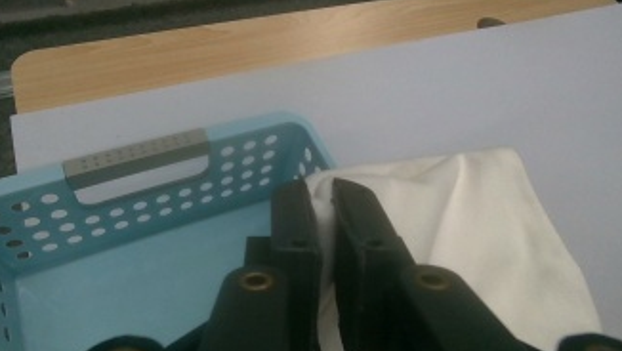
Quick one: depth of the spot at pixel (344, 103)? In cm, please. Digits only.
39.8
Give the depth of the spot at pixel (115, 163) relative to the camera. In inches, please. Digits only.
8.6
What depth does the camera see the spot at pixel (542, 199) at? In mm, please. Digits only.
386
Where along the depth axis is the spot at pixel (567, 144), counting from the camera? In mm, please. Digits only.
432
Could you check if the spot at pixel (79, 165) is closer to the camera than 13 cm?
No.
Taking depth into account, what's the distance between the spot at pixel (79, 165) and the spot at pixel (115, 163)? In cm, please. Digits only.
1.9
